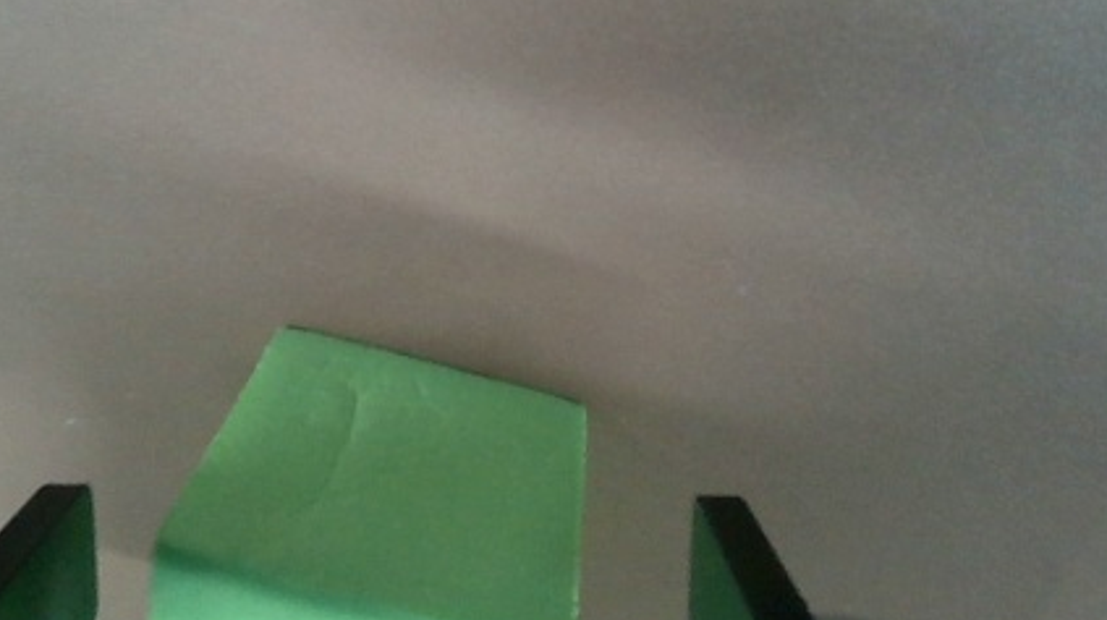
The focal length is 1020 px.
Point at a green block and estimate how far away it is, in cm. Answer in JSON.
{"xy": [365, 610], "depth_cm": 13.8}
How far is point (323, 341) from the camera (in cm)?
19.1
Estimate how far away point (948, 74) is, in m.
0.16
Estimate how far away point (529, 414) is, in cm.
18.4
